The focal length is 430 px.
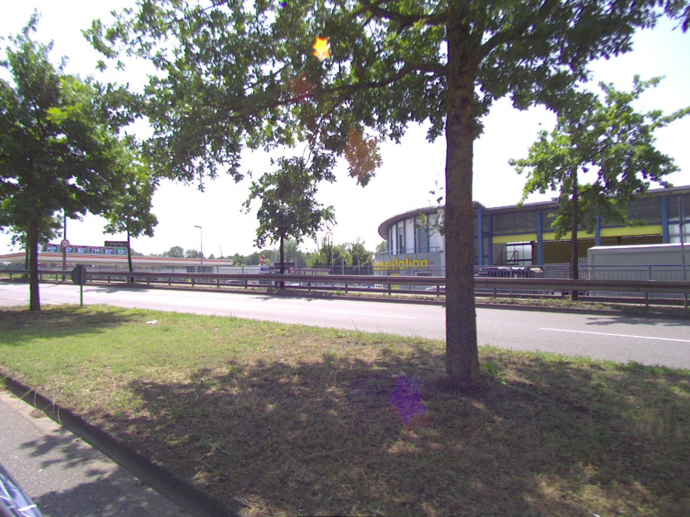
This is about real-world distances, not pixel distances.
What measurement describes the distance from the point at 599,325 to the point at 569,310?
105 inches

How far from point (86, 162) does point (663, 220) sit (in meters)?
26.7

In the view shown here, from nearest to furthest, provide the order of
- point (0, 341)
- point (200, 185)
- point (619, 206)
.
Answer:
point (200, 185) < point (0, 341) < point (619, 206)

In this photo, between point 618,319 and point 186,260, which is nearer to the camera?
point 618,319

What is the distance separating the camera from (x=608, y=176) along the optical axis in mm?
11421

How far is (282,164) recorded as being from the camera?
631cm

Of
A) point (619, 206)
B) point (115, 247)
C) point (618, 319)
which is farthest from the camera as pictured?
point (115, 247)

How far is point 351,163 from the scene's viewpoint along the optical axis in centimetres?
649

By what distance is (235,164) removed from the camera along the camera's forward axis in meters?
5.71

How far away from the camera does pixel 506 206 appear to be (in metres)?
27.7

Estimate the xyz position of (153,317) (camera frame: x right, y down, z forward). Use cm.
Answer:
(-494, 148, 1092)

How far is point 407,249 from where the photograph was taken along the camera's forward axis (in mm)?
31873

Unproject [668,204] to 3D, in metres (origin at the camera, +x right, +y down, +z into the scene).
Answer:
(17.17, -2.77, 23.37)

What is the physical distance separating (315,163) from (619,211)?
10953mm

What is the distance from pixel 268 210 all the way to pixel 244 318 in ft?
30.3

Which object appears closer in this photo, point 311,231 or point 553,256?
point 311,231

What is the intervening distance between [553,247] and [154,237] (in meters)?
30.8

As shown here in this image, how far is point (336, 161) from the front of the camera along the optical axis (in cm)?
598

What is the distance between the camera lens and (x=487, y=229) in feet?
106

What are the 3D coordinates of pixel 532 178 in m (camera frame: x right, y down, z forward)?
(6.29, -2.64, 14.66)

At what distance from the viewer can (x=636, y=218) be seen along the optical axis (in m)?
13.0

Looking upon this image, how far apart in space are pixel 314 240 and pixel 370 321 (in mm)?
11577

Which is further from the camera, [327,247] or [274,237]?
[327,247]
